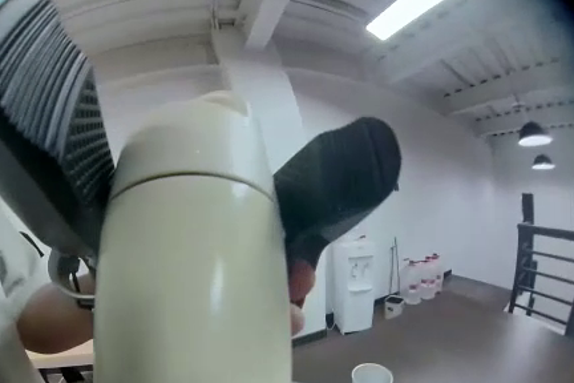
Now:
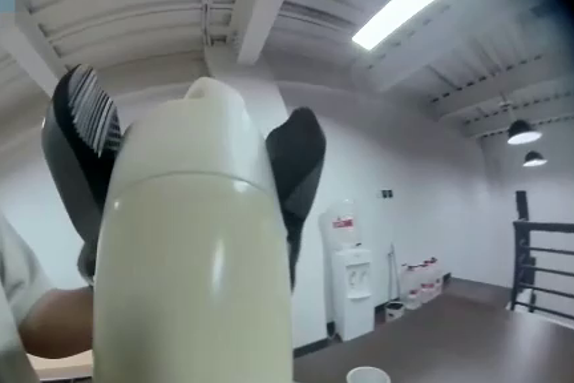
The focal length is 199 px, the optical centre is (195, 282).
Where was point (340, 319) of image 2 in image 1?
[340, 311]
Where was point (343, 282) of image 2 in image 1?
[345, 274]
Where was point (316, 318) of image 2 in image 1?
[316, 310]
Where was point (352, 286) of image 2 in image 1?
[354, 278]
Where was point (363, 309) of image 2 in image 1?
[363, 302]
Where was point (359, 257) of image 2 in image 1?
[362, 249]
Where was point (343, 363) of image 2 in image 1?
[345, 358]
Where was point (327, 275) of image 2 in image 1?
[329, 267]
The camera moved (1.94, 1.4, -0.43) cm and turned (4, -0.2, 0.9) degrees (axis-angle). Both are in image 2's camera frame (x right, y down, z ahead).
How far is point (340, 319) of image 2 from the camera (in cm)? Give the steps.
Match in image 1: (340, 311)
Lens distortion: too large to triangulate
Depth: about 156.2 cm
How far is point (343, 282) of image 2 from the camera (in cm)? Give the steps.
Match in image 1: (345, 274)
Lens distortion: too large to triangulate
Depth: about 146.1 cm
